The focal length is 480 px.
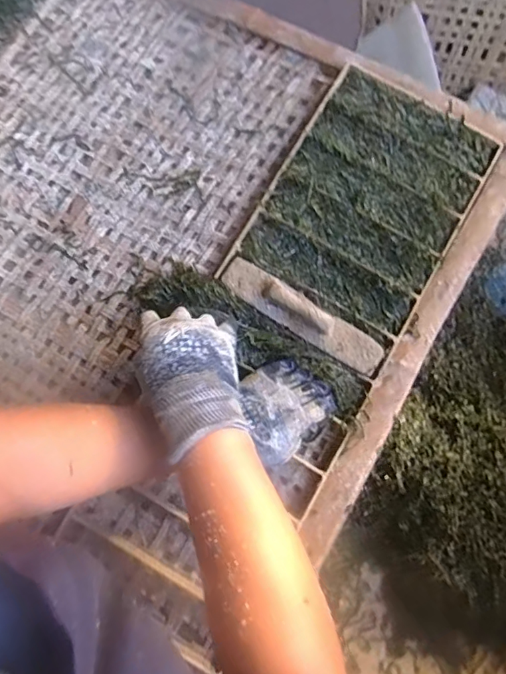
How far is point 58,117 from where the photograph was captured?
67.6cm

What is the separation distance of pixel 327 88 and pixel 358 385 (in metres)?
0.408

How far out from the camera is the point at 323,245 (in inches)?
23.26

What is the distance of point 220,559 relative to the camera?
1.095 ft

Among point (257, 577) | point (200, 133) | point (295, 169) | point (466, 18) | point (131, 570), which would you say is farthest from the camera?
point (466, 18)

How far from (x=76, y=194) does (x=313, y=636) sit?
0.585 meters

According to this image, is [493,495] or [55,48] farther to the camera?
[55,48]

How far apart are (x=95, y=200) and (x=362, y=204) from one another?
1.157 feet

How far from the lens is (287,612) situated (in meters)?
0.312

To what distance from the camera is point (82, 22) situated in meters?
0.708

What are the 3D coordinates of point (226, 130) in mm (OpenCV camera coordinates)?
(-37, -285, 659)

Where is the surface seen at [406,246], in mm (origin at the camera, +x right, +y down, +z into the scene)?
(191, -113, 593)

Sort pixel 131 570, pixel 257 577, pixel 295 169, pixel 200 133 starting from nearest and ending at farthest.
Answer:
pixel 257 577 < pixel 131 570 < pixel 295 169 < pixel 200 133

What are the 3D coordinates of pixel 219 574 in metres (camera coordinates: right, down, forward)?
(-0.023, 0.165, 0.330)

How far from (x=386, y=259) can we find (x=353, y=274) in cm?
4.6

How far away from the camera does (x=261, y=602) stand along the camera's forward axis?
0.314m

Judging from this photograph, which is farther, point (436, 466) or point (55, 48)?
point (55, 48)

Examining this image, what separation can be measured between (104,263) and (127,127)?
20.3 centimetres

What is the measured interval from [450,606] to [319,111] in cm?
65.0

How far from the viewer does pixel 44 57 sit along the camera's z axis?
0.693 meters

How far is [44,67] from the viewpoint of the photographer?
2.266ft

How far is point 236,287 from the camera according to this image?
567mm

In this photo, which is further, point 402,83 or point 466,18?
point 466,18
